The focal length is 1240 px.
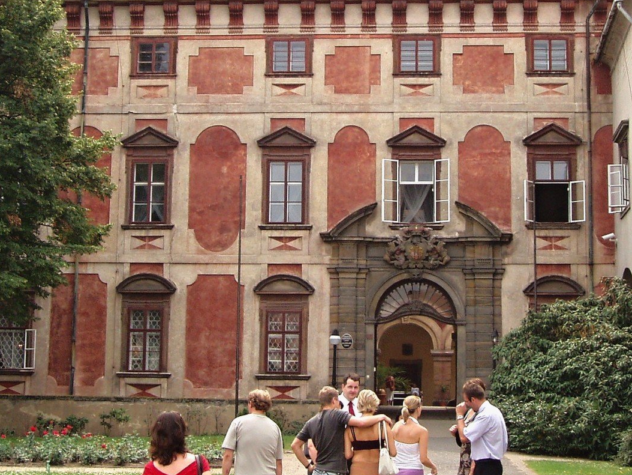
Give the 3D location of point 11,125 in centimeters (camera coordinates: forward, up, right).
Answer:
(2487, 225, -613)

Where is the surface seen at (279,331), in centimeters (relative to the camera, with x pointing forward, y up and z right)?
(3214, -242, -95)

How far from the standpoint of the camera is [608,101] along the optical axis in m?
32.1

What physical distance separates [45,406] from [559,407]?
33.6ft

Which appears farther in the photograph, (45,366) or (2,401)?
(45,366)

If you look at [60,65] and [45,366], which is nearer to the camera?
[60,65]

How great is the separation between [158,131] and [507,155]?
9259 millimetres

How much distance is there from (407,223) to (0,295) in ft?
37.2

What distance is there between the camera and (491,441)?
11482 mm

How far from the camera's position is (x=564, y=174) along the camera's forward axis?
32078mm

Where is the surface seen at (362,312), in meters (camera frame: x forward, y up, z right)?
(31.85, -1.91, 1.19)

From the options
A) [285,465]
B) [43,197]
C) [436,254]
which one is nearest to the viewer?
[285,465]

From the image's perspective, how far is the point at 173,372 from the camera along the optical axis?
32.2m

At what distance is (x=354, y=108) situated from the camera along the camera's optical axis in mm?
32628

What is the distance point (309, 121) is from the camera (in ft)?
107

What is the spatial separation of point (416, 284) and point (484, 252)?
201 cm

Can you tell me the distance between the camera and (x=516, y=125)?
32203 mm

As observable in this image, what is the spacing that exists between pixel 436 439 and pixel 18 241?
10241mm

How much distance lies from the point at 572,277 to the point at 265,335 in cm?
801

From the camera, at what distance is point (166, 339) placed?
32383mm

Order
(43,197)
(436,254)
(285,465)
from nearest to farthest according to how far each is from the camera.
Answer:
(285,465)
(43,197)
(436,254)

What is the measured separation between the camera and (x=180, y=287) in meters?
32.6

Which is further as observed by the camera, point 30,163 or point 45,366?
point 45,366
